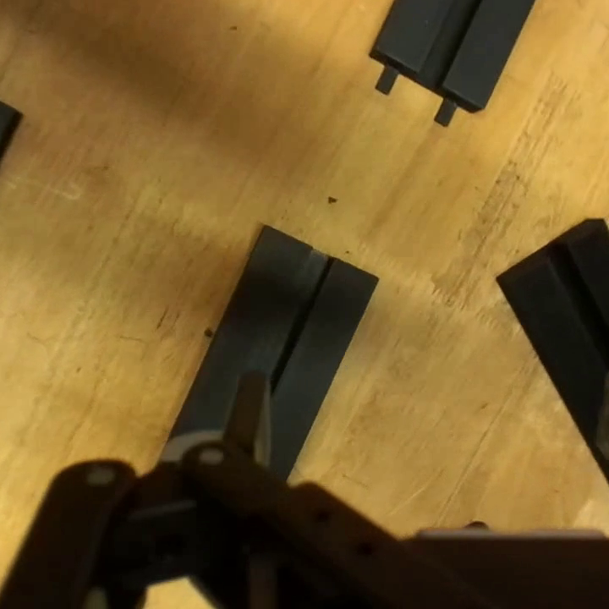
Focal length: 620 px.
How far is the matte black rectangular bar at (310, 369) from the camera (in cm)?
32.3
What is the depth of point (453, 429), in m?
0.349
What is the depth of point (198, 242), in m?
0.310
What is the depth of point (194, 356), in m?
0.317
